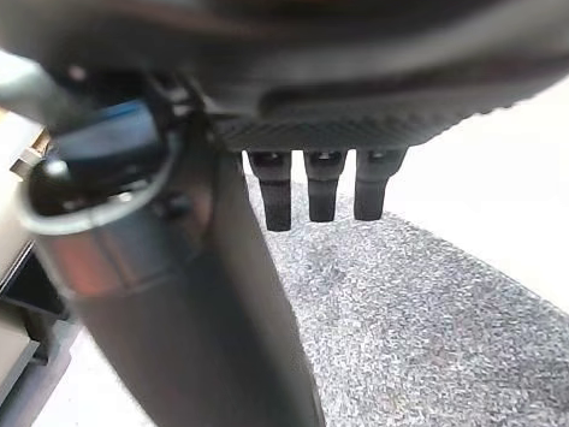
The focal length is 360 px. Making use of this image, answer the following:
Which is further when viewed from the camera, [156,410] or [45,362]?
[45,362]

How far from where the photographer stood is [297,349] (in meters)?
0.08

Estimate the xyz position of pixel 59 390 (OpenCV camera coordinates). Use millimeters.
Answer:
(-460, 360, 705)

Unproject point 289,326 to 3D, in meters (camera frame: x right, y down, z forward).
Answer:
(0.001, 0.026, 0.082)

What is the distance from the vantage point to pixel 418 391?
13.13 inches

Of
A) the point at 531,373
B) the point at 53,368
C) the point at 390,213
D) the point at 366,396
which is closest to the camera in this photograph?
the point at 531,373

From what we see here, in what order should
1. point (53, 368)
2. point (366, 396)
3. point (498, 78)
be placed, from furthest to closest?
1. point (53, 368)
2. point (366, 396)
3. point (498, 78)

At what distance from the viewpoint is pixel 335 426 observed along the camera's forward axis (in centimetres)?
36.7

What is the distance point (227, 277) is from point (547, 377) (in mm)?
334

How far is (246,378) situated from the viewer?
0.225 feet

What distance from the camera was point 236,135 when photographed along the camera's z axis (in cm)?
6.5

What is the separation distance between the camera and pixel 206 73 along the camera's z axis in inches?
2.07

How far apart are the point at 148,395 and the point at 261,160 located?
7.5cm

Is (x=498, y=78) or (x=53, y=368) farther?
(x=53, y=368)

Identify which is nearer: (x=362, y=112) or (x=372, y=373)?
(x=362, y=112)

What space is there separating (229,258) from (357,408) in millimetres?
367

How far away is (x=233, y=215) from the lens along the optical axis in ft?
0.22

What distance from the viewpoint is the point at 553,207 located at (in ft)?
1.17

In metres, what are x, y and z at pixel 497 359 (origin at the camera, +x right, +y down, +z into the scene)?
(0.190, 0.129, 0.308)

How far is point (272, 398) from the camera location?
0.07 metres

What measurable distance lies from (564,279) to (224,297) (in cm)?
36.3

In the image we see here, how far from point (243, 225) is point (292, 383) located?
0.126 ft

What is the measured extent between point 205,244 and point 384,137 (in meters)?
0.04
